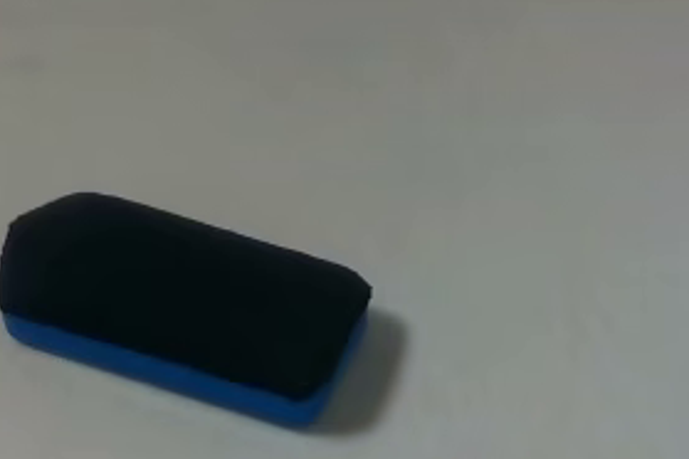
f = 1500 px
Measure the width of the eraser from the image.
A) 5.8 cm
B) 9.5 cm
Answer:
A
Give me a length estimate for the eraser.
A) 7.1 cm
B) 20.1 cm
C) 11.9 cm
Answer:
C
